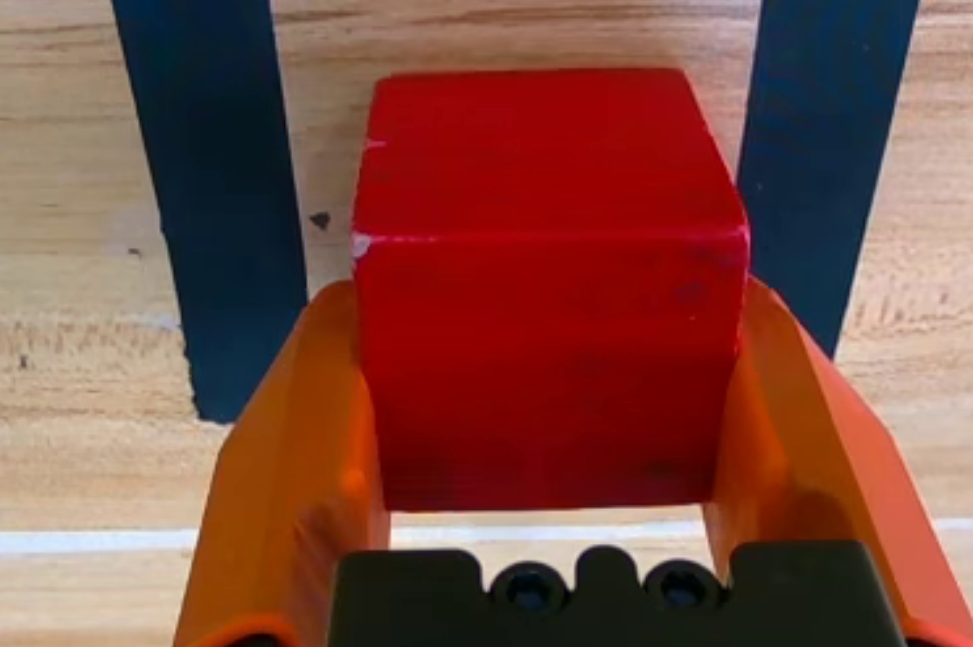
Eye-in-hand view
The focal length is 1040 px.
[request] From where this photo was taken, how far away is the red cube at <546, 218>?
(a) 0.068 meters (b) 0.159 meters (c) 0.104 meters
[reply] c
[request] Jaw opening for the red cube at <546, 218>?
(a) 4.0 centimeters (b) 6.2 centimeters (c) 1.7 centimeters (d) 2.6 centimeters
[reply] a
